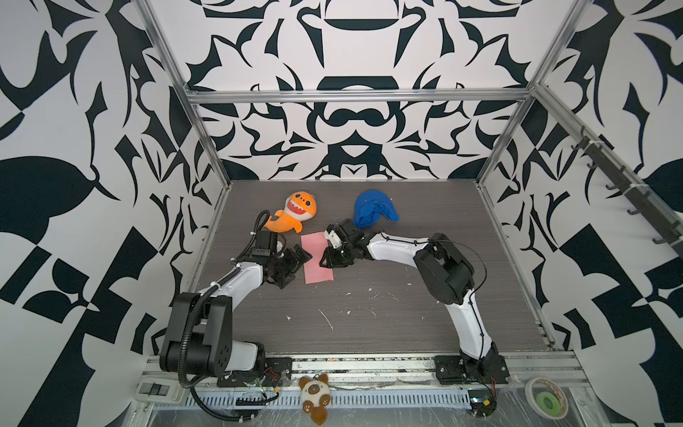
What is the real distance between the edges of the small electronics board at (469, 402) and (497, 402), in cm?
7.0
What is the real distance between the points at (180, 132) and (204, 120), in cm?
11.2
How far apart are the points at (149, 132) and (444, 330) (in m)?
1.07
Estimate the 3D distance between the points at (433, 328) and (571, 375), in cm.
38.2
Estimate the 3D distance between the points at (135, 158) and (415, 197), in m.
1.03
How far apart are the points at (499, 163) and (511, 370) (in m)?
0.79
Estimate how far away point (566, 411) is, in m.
0.68
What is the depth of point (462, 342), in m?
0.66
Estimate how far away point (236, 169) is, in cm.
123.0
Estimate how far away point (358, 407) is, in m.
0.70
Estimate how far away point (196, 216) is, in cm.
103.3
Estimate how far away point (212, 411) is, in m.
0.69
